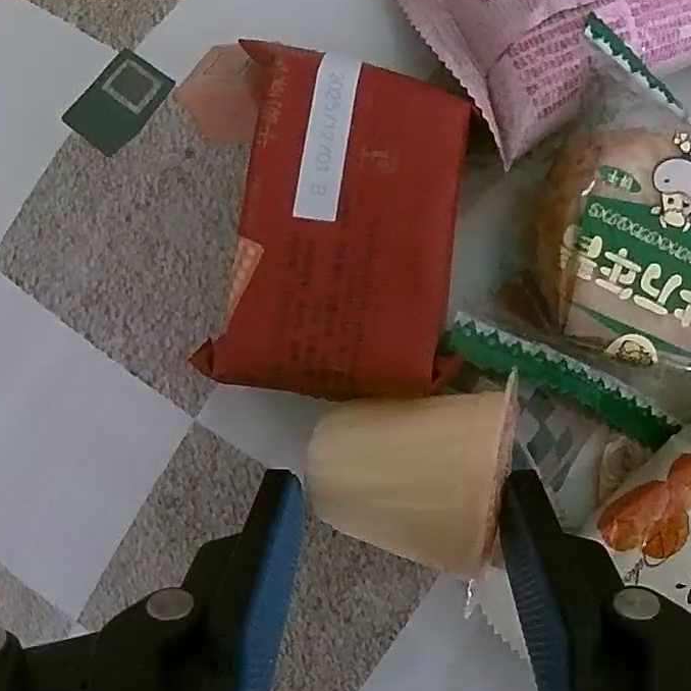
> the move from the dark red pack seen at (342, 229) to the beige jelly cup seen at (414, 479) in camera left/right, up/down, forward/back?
1.3 cm to the right, 4.5 cm down, 0.3 cm back
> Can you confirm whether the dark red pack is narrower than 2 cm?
nope
